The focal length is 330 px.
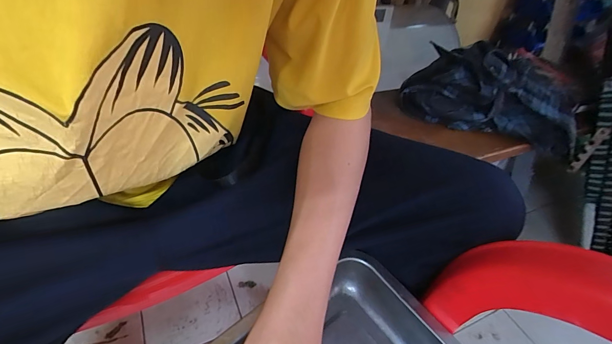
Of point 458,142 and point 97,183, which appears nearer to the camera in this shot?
point 97,183

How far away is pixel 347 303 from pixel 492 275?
15.0cm

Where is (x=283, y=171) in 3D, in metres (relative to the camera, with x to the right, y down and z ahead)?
(-0.023, -0.001, 0.347)

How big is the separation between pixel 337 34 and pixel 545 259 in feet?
0.749

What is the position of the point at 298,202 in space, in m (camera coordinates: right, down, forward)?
(-0.007, 0.028, 0.304)

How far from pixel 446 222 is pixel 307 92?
193 millimetres

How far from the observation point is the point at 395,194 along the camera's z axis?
15.72 inches

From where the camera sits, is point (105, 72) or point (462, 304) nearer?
point (105, 72)

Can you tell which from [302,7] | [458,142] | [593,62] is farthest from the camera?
[593,62]

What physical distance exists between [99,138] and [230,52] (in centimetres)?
11.0

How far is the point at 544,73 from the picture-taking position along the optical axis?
86.8cm

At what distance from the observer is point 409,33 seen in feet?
4.161

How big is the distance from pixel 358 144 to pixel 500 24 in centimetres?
169.3

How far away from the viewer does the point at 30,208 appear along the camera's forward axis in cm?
23.1

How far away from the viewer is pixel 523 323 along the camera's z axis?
0.792m

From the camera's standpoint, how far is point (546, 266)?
22.9cm

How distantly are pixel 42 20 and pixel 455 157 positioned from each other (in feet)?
1.115

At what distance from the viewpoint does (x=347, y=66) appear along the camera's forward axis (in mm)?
286

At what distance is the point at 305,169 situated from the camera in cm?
31.7

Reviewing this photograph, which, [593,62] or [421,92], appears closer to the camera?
[421,92]

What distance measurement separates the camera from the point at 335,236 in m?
0.284

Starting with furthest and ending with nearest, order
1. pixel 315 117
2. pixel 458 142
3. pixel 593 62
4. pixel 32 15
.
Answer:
pixel 593 62, pixel 458 142, pixel 315 117, pixel 32 15

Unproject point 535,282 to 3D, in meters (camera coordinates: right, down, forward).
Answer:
(0.163, 0.079, 0.237)
